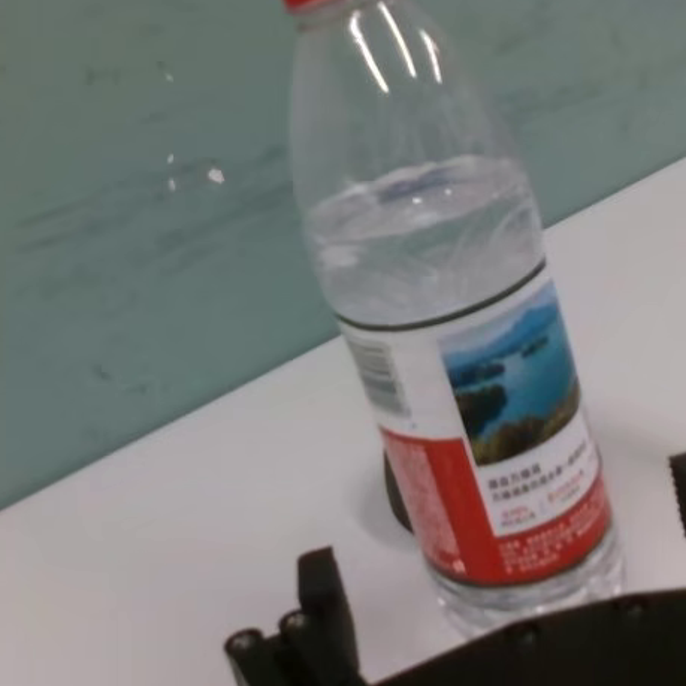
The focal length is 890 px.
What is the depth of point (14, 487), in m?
0.509
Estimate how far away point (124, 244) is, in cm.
50.1
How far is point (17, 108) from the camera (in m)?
0.460
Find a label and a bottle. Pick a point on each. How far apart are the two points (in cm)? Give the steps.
Label: at (474, 393), depth ~ 24.1 cm
Bottle: at (417, 202), depth ~ 22.6 cm
Offset across the image ~ 5.2 cm
Depth offset = 24.1 - 22.6 = 1.5 cm
Straight-line distance = sqrt(offset across the image**2 + depth offset**2) = sqrt(5.2**2 + 1.5**2) = 5.4 cm
